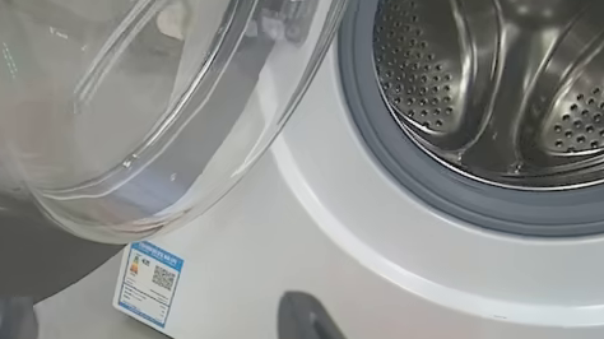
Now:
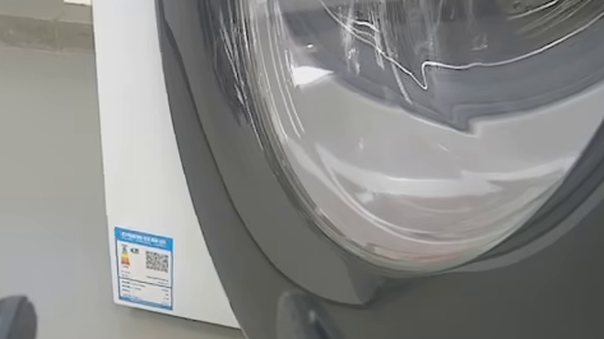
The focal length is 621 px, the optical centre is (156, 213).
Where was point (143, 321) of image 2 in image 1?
[132, 330]
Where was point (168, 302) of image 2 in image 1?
[162, 319]
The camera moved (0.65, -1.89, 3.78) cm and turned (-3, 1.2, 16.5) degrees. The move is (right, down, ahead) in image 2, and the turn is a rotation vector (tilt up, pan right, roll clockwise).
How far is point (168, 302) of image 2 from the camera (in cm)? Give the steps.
In image 1: (162, 319)
Lens distortion: small
Without the rotation = (162, 319) rotated by (3, -1.2, -16.5) degrees = (174, 282)
Shift in y = 282 - 302 = -20 px
Pixels from centre = 282 - 213 = 69 px
Depth = (focal length × move down - pixels from centre × move ahead) / shift = (621 × (-1.89) - 69 × 3.78) / (-20) = (-1173.69 - 260.82) / (-20) = -1434.51 / (-20) = 71.7 cm
